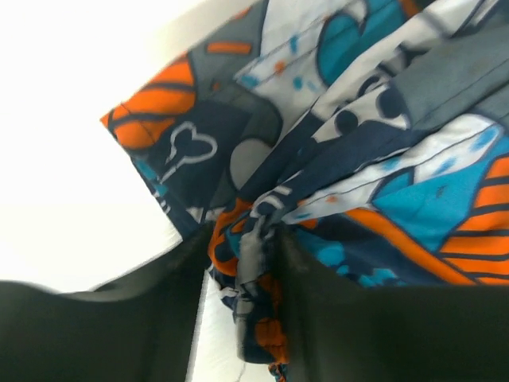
| left or right from the gripper to the shorts located at column 382, row 158 | Right. |
| TCP approach offset of the shorts located at column 382, row 158 | 1.7 cm. |
